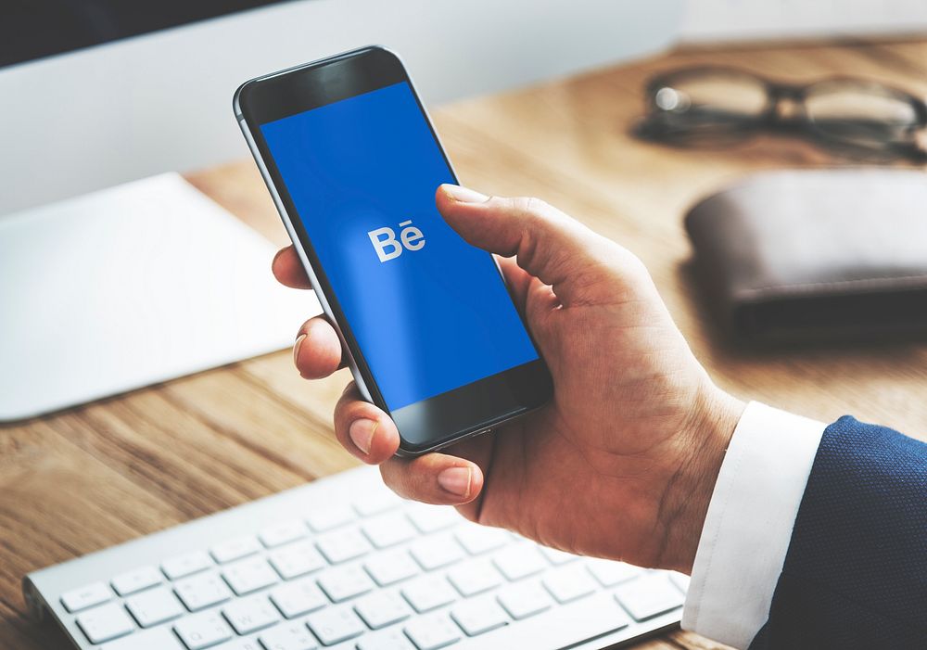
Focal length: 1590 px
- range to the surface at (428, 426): 19.8 inches.
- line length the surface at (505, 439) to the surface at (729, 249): 5.1 inches.
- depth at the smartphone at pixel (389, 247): 20.3 inches.
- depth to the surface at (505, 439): 21.7 inches.
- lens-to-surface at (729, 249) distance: 24.3 inches.
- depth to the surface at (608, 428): 20.5 inches.
